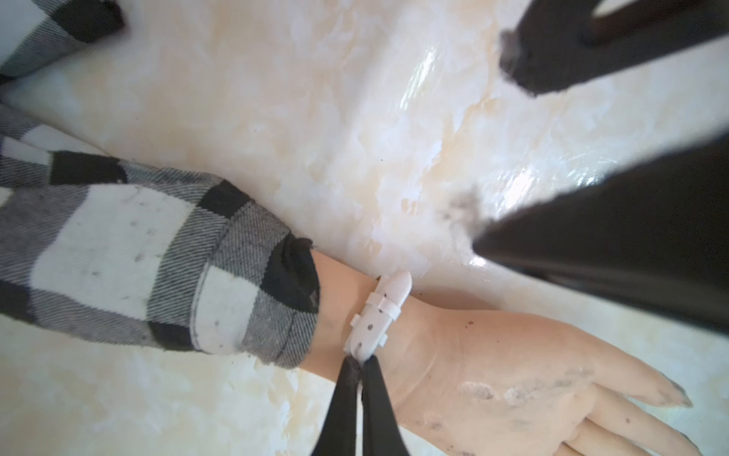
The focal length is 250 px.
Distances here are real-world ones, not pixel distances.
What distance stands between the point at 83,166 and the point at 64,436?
0.179m

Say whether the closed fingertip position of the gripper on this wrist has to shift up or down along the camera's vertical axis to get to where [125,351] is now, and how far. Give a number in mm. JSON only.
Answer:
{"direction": "down", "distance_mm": 20}

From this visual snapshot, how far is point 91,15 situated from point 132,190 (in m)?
0.086

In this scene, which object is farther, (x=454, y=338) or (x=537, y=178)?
(x=537, y=178)

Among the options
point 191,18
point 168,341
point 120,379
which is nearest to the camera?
point 168,341

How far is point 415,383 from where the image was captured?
10.7 cm

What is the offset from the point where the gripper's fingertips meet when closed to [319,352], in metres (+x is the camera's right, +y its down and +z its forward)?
(-0.017, -0.001, 0.011)

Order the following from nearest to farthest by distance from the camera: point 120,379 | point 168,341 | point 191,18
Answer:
1. point 168,341
2. point 191,18
3. point 120,379

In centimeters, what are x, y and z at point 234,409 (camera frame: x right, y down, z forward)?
(-7.9, 10.7, 15.7)

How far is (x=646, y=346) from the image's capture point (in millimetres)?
147

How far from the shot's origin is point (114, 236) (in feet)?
0.299

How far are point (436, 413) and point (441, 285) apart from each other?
0.186ft

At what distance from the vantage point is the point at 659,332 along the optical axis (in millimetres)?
146

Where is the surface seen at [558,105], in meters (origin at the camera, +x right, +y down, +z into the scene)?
(0.099, -0.056, 0.128)

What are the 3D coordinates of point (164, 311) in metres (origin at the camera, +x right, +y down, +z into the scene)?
(-0.071, 0.029, 0.092)

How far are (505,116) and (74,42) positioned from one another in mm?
208

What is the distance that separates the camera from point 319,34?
124 mm

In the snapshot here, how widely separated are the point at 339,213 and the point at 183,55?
10.6 centimetres

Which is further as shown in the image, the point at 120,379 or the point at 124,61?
the point at 120,379

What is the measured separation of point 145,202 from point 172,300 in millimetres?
35

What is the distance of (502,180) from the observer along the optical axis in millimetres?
134

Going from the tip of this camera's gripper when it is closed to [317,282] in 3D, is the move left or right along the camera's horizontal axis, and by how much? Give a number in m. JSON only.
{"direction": "left", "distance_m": 0.018}

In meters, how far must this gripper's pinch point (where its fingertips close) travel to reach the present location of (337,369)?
0.018

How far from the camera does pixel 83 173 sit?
0.312ft

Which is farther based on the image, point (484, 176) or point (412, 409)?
point (484, 176)

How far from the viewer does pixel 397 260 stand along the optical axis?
5.53 inches

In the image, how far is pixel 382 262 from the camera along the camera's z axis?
0.461 feet
